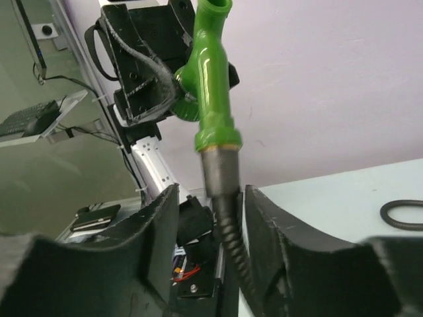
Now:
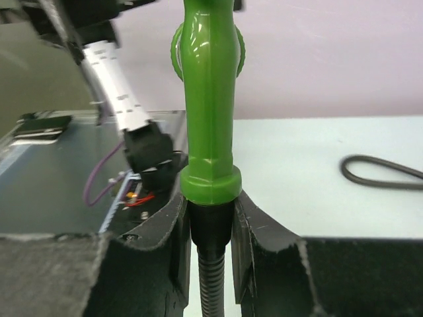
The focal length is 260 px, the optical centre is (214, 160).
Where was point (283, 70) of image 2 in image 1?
[302, 135]
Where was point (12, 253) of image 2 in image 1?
on the gripper
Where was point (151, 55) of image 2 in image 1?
[183, 142]
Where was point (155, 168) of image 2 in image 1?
[198, 240]
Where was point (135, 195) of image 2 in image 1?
[182, 269]
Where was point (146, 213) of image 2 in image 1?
[194, 286]
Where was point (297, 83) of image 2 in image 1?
[318, 144]
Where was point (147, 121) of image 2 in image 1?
[187, 197]
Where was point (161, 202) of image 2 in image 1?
[207, 272]
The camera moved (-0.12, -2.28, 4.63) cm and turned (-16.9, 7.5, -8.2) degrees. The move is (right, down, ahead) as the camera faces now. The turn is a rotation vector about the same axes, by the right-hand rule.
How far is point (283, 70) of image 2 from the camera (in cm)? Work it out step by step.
In image 1: (302, 135)
Lens distortion: small
With the camera's turn undone = (302, 135) rotated by (16.9, -7.5, 8.2) degrees = (278, 67)
Parallax in x = 278 - 283 = -5 px, too small to triangulate
Estimated depth ≈ 67.6 cm
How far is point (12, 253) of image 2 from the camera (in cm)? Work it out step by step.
In image 1: it moves with the camera, so can't triangulate
Estimated depth ≈ 3.3 cm
